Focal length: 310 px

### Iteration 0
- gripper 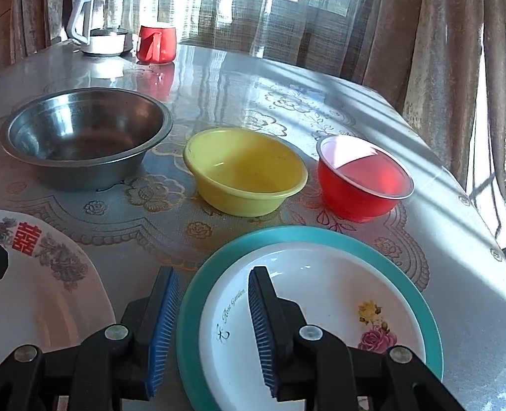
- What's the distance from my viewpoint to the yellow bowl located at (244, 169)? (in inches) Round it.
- 13 inches
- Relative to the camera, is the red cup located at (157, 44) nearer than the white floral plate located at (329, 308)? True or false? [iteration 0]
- false

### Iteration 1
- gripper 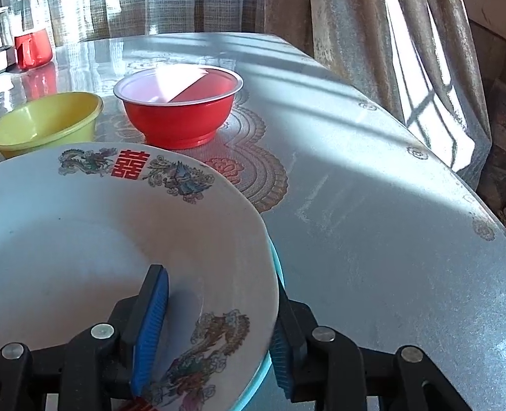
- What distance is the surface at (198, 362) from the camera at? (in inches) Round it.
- 3 inches
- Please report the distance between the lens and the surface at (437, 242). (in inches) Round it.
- 8 inches
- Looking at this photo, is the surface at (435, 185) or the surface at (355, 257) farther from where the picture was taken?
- the surface at (435, 185)

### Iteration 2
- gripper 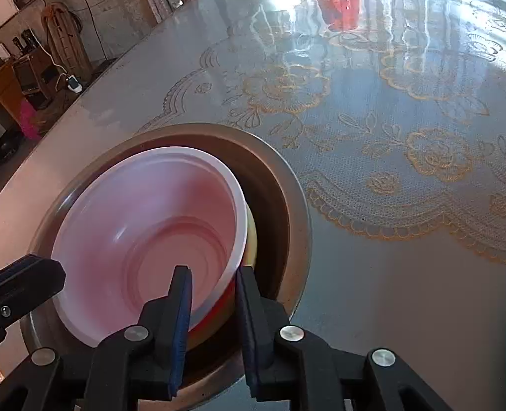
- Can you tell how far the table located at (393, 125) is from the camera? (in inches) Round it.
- 9 inches
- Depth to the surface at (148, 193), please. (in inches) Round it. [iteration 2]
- 7 inches
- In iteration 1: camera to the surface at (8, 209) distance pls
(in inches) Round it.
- 5 inches
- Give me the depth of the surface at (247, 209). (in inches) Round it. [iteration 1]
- 5 inches
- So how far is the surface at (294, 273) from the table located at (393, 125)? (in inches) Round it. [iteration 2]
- 7 inches
